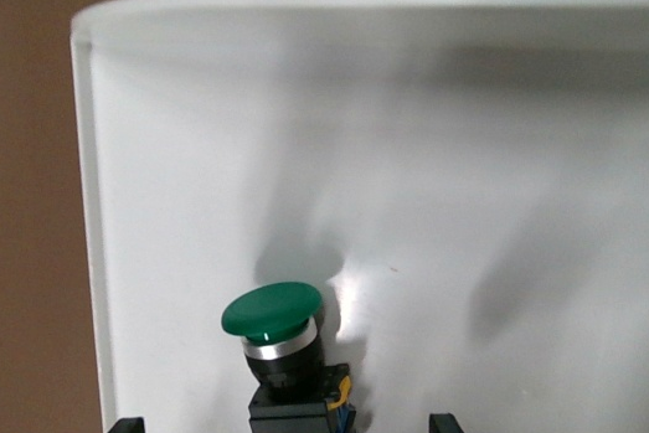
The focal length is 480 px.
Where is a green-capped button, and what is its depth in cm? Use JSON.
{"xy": [271, 313], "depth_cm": 19.4}
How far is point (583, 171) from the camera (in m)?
0.185
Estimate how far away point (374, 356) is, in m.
0.221
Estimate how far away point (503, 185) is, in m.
0.192
